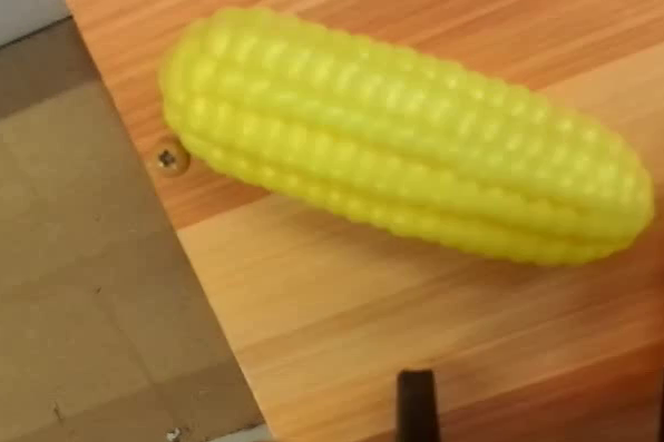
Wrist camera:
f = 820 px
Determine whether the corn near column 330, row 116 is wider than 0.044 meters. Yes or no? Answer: No
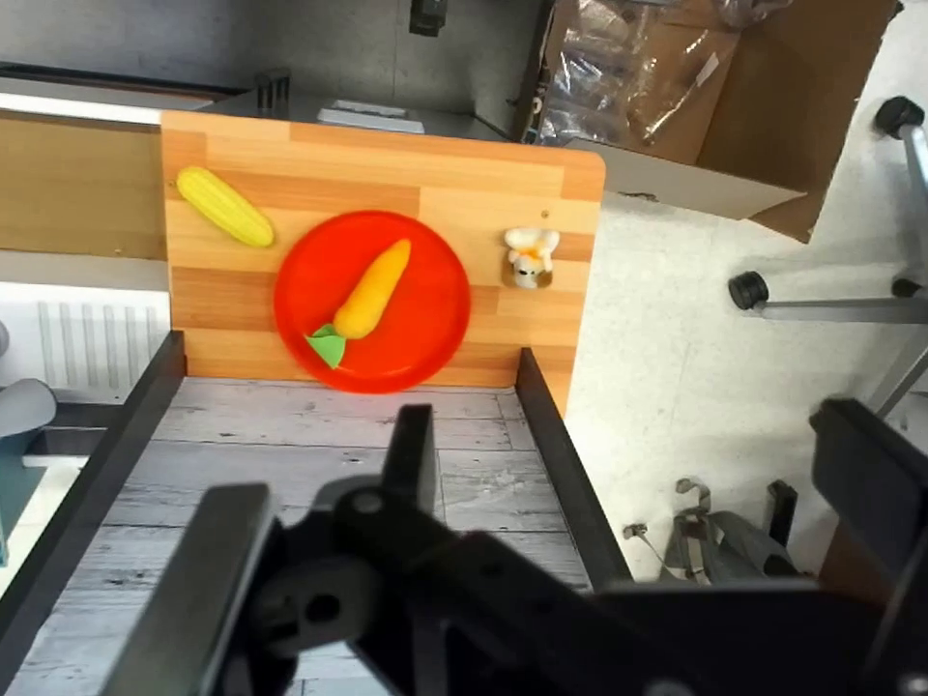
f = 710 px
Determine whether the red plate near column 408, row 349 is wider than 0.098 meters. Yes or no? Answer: Yes
